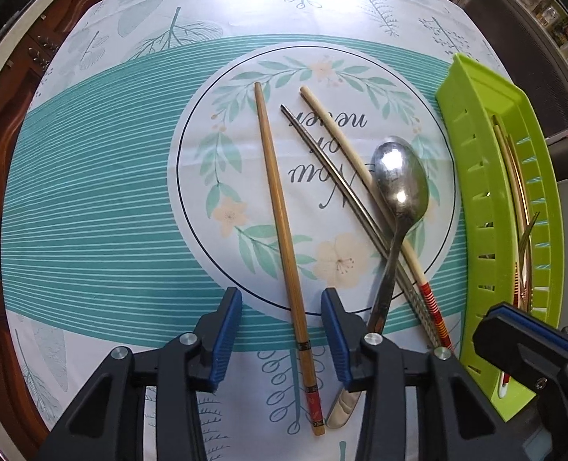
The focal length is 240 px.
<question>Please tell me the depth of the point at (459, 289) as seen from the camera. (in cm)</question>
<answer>about 13.5 centimetres</answer>
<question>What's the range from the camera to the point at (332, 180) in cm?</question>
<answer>about 13.8 centimetres</answer>
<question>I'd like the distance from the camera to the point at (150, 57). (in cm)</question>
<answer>about 14.4 centimetres</answer>
